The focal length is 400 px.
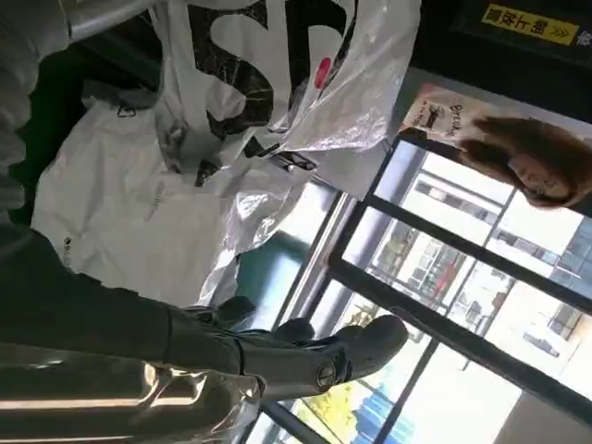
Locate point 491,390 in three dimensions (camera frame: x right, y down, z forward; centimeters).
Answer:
(130.6, 112.7, 262.7)

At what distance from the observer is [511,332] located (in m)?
2.627

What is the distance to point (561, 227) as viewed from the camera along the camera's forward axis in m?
2.688

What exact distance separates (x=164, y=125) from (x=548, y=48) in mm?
400

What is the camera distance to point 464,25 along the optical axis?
0.450 m

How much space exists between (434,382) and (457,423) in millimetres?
291

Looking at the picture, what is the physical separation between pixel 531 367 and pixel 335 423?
1.509 metres

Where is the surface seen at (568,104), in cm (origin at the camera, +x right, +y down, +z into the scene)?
(27.5, -11.9, 39.7)

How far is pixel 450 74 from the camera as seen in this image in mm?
450

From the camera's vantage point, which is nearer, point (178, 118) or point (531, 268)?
point (178, 118)

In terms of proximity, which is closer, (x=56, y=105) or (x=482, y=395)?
(x=56, y=105)

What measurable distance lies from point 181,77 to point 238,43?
0.125 feet

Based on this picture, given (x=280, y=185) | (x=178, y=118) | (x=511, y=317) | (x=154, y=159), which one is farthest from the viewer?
(x=511, y=317)

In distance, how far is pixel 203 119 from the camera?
0.821 ft

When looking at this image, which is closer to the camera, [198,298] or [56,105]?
[56,105]

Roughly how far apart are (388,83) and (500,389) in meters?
2.813

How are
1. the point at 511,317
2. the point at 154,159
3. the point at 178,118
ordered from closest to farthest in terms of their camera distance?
the point at 178,118
the point at 154,159
the point at 511,317

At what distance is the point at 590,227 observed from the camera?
8.492 feet

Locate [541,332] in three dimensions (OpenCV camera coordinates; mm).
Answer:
(1590, 716, 2546)

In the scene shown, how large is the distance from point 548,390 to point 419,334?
0.846 m

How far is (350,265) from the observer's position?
10.384 ft

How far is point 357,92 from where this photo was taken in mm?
388

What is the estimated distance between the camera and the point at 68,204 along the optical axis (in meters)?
0.351
